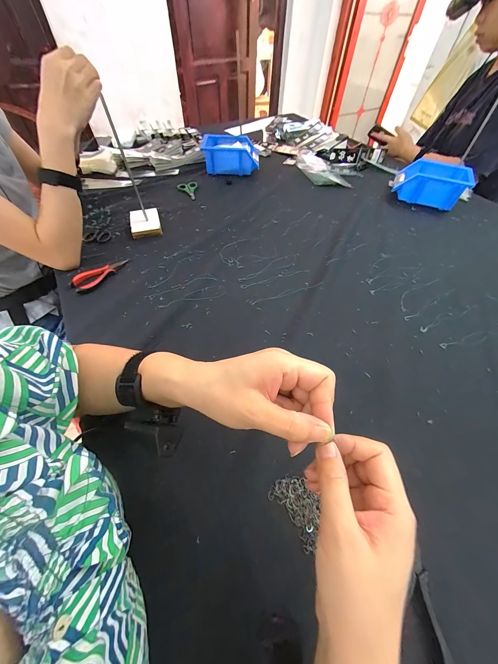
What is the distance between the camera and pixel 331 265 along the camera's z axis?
0.547m

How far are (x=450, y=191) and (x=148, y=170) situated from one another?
2.994 ft

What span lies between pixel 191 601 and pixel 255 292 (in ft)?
1.460

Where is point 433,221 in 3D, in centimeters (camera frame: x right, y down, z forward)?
(51.9, -31.3, 68.2)

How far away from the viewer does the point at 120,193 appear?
2.303 ft

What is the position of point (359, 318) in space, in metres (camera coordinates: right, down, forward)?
(0.214, -0.026, 0.466)

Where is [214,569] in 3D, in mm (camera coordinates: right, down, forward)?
(-39, 266, 271)

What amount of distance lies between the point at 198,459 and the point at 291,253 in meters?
0.471

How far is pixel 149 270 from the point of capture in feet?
1.729

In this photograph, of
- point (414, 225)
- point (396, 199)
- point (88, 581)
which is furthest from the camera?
point (396, 199)

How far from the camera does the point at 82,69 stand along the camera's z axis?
0.403 m

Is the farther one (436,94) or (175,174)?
(436,94)

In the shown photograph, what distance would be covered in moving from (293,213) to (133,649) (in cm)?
77.7

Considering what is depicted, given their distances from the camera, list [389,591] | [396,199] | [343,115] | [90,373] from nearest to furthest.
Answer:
[389,591]
[90,373]
[396,199]
[343,115]

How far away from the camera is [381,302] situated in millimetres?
496

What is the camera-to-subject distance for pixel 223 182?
0.782m

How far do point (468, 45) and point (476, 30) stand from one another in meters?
0.055

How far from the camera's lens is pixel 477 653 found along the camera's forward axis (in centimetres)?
27.4

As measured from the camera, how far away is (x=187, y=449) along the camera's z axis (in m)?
0.331

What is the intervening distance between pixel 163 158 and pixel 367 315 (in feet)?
2.701

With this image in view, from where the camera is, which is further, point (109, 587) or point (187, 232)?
point (187, 232)

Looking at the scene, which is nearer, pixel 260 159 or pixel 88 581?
pixel 88 581

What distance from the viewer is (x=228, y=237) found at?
23.62 inches
